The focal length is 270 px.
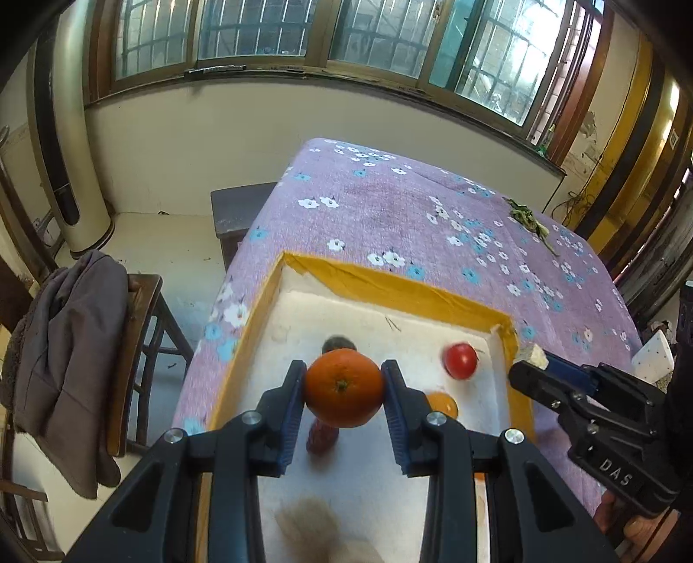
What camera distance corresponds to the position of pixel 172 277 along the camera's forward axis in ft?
3.665

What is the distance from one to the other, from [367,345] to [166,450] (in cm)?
17.7

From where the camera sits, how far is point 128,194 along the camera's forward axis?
3.930 feet

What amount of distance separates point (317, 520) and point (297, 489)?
0.086ft

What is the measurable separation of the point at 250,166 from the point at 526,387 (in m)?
1.367

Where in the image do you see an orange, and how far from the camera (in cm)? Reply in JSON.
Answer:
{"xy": [343, 389], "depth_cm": 10.3}

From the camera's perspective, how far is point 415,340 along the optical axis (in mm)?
232

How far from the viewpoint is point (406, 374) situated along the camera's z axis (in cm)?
21.0

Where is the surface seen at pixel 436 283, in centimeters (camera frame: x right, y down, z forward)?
(10.9, -1.7, 29.3)

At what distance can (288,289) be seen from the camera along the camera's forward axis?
230 mm

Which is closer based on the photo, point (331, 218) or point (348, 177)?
point (331, 218)

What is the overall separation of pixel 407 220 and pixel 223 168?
1188 mm

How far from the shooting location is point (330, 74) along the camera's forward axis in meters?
0.813

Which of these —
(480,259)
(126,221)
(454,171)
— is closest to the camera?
(480,259)

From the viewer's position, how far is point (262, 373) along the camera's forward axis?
0.596 feet

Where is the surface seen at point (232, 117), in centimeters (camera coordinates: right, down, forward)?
(-49.7, -82.4, 93.3)

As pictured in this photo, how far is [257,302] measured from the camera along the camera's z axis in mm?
170

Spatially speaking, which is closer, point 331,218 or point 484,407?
point 484,407

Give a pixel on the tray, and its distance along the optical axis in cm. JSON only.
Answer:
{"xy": [392, 279], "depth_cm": 21.9}
